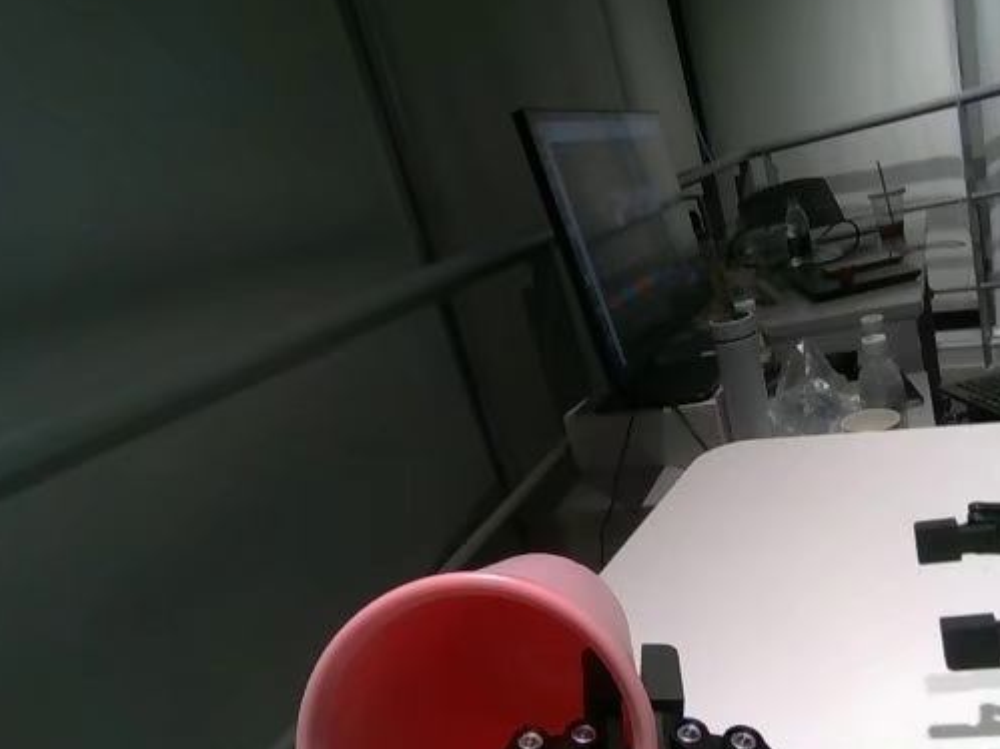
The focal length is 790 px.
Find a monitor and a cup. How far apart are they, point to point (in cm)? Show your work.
Monitor: at (616, 199), depth ≈ 119.3 cm
Cup: at (459, 659), depth ≈ 19.9 cm
Difference across the image ≈ 43.8 cm
Depth difference = 119.3 − 19.9 = 99.4 cm
Straight-line distance = √(difference across the image² + depth difference²) = √(43.8² + 99.4²) = 108.6 cm
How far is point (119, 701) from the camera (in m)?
0.78
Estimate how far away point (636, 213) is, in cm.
128.1
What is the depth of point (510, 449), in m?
1.55
